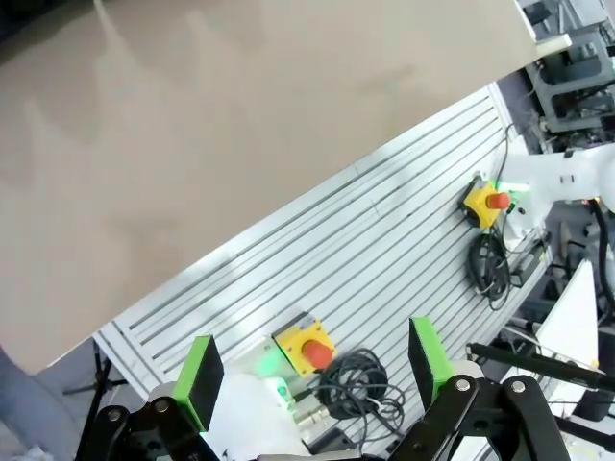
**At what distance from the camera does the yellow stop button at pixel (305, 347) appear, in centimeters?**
52.5 centimeters

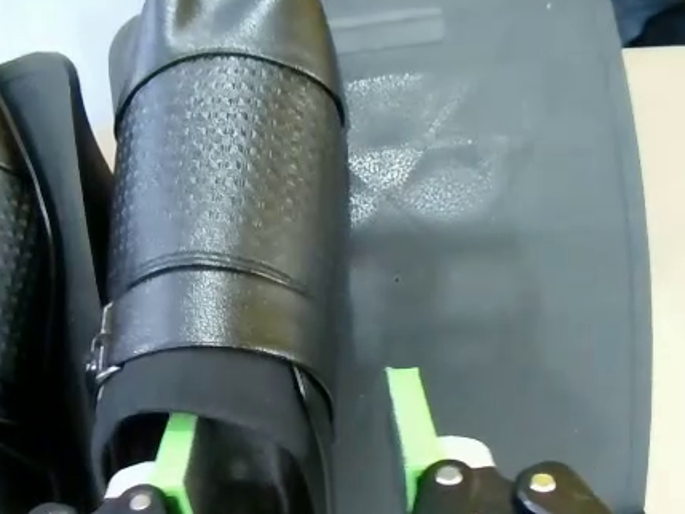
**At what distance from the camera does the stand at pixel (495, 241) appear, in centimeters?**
22.0 centimeters

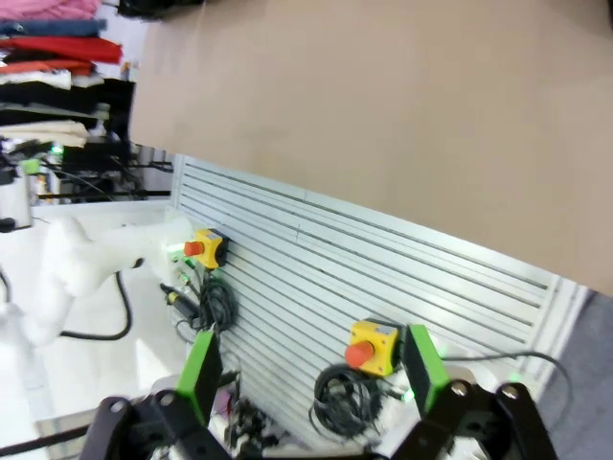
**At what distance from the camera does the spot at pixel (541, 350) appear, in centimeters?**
42.3 centimeters

